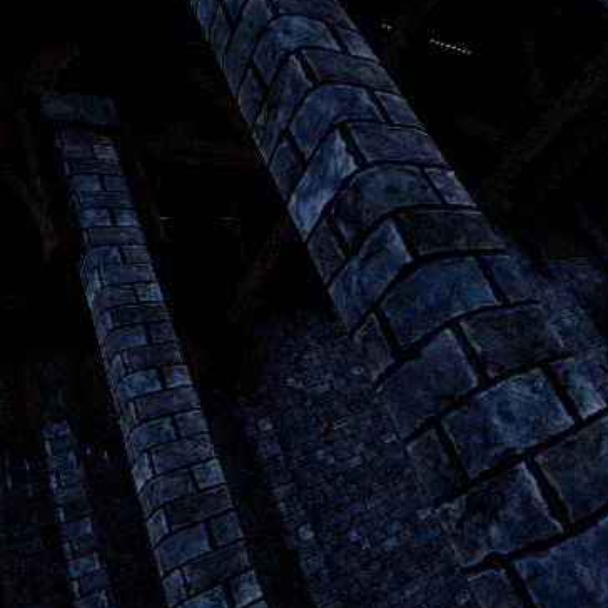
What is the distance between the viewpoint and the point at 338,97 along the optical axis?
1.90 metres

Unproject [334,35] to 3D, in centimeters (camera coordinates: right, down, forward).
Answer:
(14, -111, 216)

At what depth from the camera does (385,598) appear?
9.02 metres

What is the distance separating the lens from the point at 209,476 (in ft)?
13.5

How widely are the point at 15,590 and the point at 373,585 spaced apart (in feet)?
16.7

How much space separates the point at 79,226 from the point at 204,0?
2953 millimetres

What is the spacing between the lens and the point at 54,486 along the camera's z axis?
26.8 ft

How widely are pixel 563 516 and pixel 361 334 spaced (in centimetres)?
82

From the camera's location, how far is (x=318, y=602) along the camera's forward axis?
8.56 metres

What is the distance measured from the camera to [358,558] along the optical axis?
9229 millimetres

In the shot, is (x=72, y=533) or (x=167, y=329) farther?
(x=72, y=533)

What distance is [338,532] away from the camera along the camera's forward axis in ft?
30.7

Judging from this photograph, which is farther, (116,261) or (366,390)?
(366,390)

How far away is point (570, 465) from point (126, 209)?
15.4ft

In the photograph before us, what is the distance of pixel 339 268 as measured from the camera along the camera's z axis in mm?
1872

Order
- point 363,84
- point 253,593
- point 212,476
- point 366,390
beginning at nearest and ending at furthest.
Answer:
point 363,84 → point 253,593 → point 212,476 → point 366,390

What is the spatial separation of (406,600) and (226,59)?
9.34 metres

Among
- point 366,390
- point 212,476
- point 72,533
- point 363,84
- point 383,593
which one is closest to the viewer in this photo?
point 363,84

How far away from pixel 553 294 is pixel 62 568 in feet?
30.8

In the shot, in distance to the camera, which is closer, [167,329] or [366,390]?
[167,329]

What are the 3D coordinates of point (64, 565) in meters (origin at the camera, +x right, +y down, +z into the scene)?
(-3.08, 3.44, 7.86)

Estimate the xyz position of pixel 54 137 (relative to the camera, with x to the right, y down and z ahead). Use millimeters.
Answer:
(-2309, -1598, 5465)

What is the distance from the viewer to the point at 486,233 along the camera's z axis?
1.79 metres
